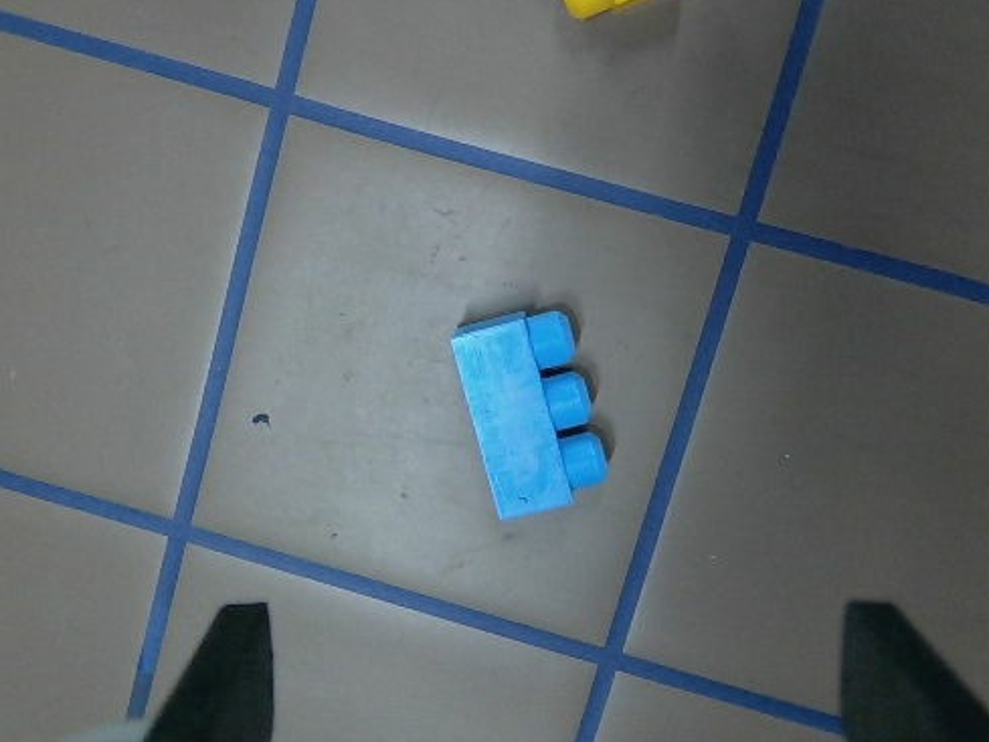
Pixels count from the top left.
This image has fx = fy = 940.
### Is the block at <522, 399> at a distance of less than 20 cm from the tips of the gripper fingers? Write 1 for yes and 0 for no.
0

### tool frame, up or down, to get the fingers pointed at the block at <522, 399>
down

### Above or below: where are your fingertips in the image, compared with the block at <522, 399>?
below

